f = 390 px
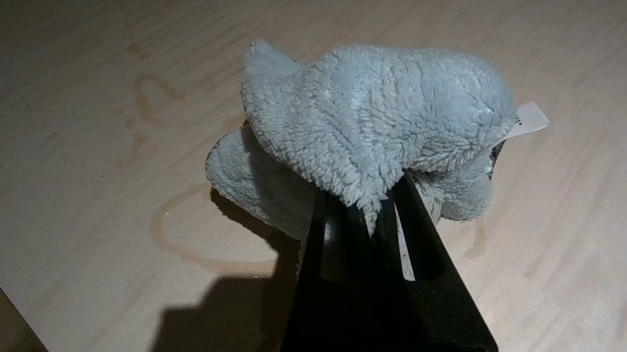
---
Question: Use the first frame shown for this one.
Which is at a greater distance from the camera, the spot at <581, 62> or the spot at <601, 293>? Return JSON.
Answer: {"result": "spot at <581, 62>"}

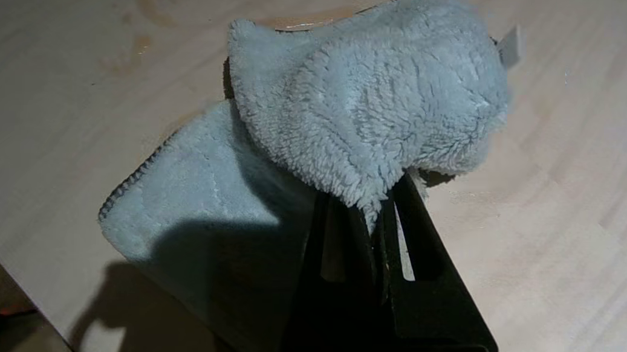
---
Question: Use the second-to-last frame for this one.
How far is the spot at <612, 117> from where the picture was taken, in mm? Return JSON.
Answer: {"result_mm": 259}

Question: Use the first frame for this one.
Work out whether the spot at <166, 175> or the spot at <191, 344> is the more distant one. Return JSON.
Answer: {"result": "spot at <166, 175>"}

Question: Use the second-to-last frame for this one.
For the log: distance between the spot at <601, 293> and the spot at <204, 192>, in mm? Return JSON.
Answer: {"result_mm": 239}

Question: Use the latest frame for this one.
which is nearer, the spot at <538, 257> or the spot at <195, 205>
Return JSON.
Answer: {"result": "spot at <195, 205>"}

